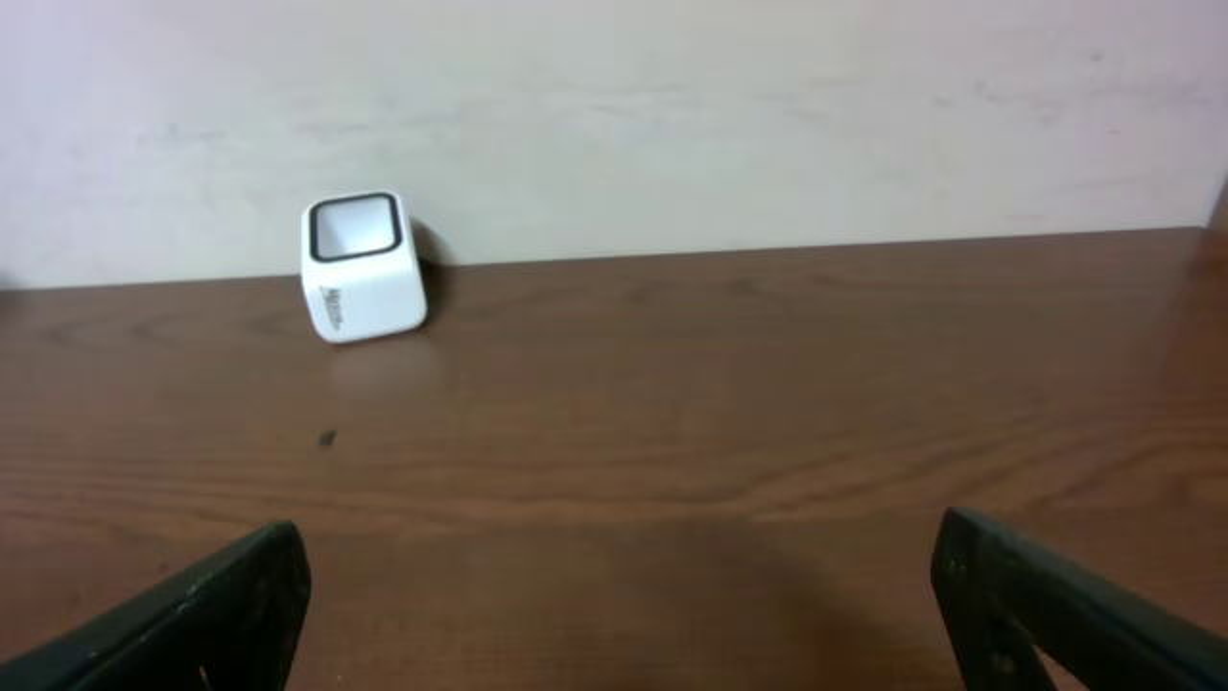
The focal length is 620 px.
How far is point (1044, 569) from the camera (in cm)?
7.2
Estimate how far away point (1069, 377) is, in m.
0.41
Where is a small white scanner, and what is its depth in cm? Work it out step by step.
Pixel: (365, 294)
Endpoints: (303, 278), (415, 254)
Size in the image = √((415 − 303)² + (278 − 254)²) = 115 px
Actual size ≈ 8.5 cm
Distance = focal length × actual size ÷ size in the image = 620 × 8.5 ÷ 115 = 45.8 cm
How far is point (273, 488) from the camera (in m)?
0.36
